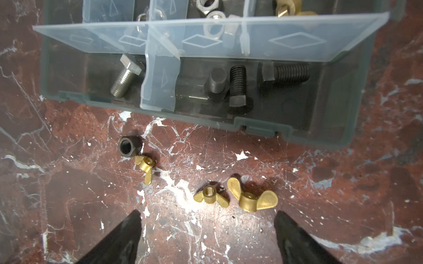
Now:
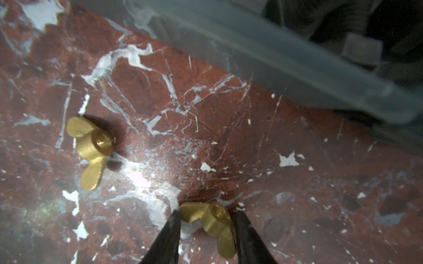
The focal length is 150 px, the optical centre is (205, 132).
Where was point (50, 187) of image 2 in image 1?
[132, 189]
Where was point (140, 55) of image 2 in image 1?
[161, 121]
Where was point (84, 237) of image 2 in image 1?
[148, 215]
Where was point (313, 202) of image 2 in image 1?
[264, 179]
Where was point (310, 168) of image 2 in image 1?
[255, 158]
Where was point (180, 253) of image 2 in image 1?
[195, 221]
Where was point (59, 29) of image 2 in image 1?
[131, 118]
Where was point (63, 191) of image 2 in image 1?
[137, 191]
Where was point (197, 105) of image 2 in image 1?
[188, 136]
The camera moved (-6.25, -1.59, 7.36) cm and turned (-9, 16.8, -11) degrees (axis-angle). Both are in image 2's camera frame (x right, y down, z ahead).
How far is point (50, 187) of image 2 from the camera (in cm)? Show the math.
In image 1: (132, 189)
Lens distortion: small
Corrected for the turn = (132, 189) rotated by (9, -16.8, 11) degrees = (62, 151)
Parallax in y = 151 - 187 = -36 px
Pixels from centre = 151 - 132 = 19 px
Depth = (focal length × move down - pixels from centre × move ahead) / parallax = (150 × (-1.59) - 19 × 7.36) / (-36) = (-238.5 - 139.84) / (-36) = -378.34 / (-36) = 10.5 cm
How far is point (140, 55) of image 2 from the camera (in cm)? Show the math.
In image 1: (161, 121)
Lens distortion: small, but non-square pixels can throw off triangulation
Depth by eye ≈ 8.2 cm
